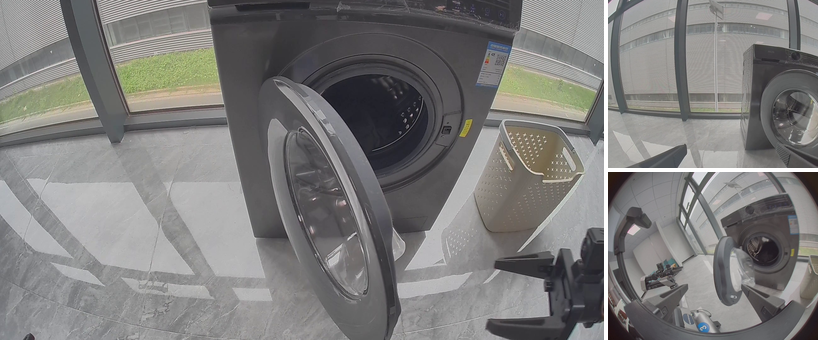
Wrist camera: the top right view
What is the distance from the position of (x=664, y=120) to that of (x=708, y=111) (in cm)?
67.8

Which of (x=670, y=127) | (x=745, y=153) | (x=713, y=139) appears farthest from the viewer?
(x=670, y=127)

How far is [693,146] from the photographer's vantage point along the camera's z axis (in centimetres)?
77.4

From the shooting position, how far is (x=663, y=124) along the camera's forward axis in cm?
118.8

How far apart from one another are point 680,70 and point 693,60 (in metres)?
0.223

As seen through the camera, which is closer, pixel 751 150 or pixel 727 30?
pixel 751 150

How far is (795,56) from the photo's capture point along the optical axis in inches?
18.74

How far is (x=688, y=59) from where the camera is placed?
1.282 meters

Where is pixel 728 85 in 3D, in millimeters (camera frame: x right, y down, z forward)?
(207, 14, 1269)

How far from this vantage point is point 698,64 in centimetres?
127.7

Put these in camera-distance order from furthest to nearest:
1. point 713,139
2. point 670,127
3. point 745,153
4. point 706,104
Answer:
point 706,104
point 670,127
point 713,139
point 745,153

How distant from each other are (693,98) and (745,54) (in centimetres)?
95.3

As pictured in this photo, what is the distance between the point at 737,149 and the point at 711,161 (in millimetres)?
254

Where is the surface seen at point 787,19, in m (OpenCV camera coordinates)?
(1.007, -0.981, 0.979)

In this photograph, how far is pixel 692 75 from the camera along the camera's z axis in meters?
1.315

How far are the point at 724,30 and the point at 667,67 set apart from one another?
920 millimetres

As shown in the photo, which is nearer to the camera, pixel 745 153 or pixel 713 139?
pixel 745 153

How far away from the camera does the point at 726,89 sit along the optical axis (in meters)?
1.283

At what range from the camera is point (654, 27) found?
1.232 meters

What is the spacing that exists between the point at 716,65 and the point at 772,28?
3.013 feet

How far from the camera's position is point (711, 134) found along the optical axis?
3.157 feet

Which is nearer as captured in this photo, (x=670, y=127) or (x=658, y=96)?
(x=670, y=127)

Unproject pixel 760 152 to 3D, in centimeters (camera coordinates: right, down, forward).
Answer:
(38.9, 58.3, 61.4)
